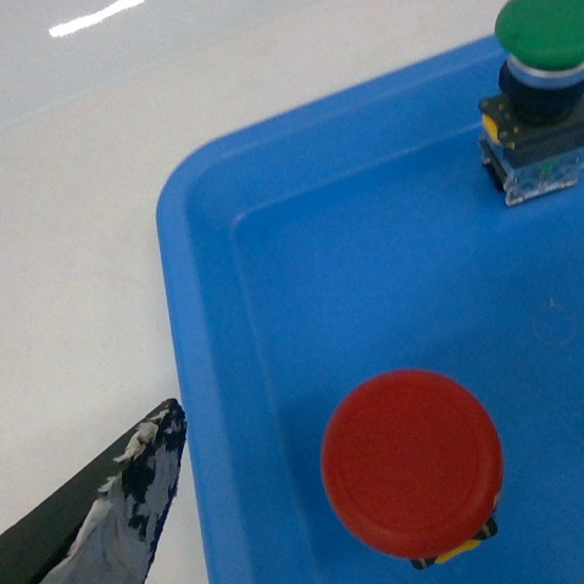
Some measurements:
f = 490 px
How wide is the red-capped push button where the fingers would close on it? Round it.
~4 centimeters
